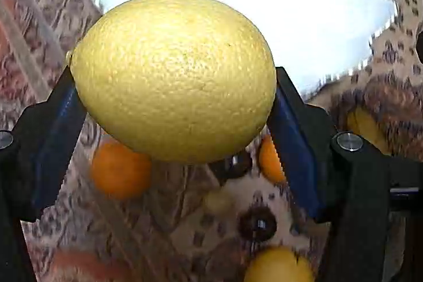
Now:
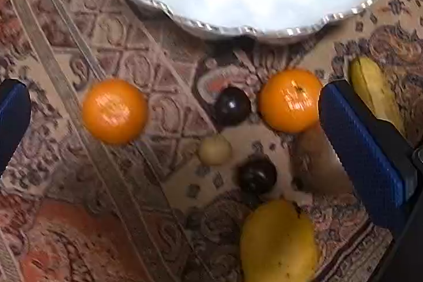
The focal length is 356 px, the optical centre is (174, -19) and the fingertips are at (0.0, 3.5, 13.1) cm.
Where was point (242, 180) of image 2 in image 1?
[244, 228]
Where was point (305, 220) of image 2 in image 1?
[303, 264]
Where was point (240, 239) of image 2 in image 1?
[243, 281]
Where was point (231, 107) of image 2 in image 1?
[234, 162]
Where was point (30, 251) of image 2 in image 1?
out of view
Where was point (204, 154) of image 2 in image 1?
[208, 205]
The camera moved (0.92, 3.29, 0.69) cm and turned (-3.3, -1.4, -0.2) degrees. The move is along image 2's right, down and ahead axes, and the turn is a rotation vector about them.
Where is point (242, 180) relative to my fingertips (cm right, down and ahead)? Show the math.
Match in image 1: (244, 228)
Lens distortion: too large to triangulate
Depth by eye ≈ 20.2 cm
Right of the camera ≈ 4.4 cm
Down from the camera ≈ 12.9 cm
Offset = (right, down, depth) − fingertips = (4.4, 12.9, 20.2) − (0.0, 3.5, 13.1) = (4.4, 9.4, 7.1) cm
Would closing now pinch that exact spot? no
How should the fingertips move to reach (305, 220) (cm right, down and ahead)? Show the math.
Match in image 1: (303, 264)
Lens distortion: too large to triangulate
Depth by eye ≈ 16.9 cm
Right of the camera ≈ 7.9 cm
Down from the camera ≈ 14.5 cm
Offset = (right, down, depth) − fingertips = (7.9, 14.5, 16.9) − (0.0, 3.5, 13.1) = (7.9, 11.0, 3.8) cm
Would closing now pinch that exact spot? no
